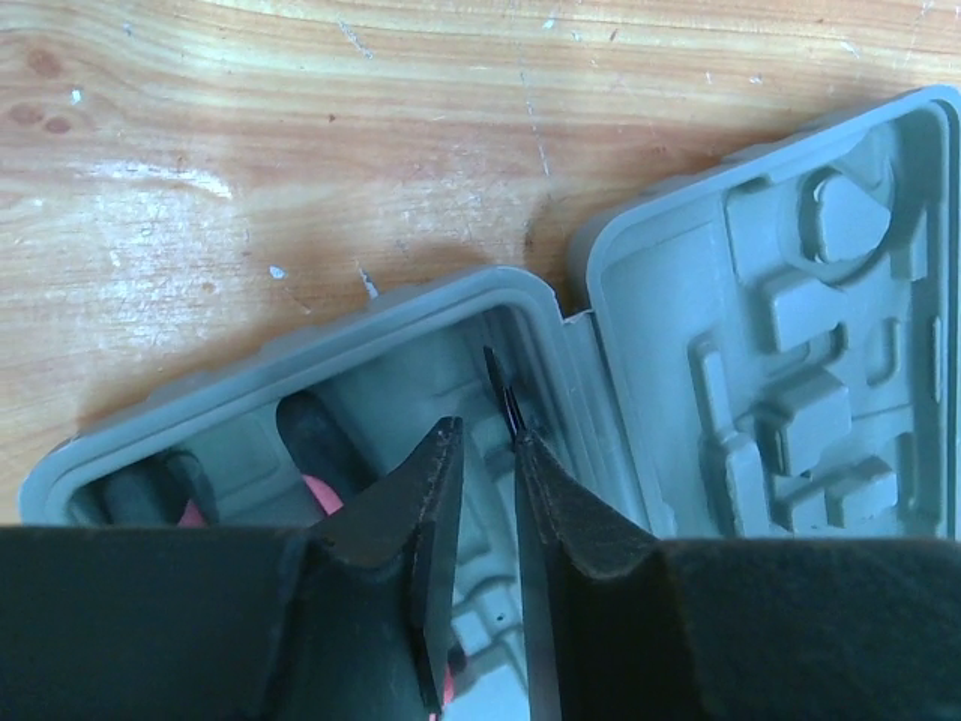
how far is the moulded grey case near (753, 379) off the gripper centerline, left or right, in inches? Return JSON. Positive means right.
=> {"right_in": 3.3}
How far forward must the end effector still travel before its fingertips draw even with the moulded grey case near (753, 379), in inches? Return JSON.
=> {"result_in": 1.4}
